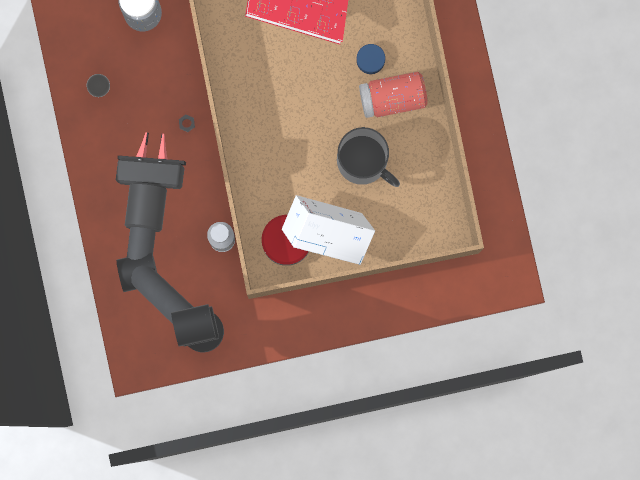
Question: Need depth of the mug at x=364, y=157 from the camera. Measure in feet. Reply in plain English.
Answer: 13.2ft, roughly.

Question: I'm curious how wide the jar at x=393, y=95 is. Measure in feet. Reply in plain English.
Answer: Best guess: 0.2ft.

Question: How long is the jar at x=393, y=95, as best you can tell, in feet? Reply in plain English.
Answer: About 0.4ft, I think.

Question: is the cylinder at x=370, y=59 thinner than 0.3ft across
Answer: Yes

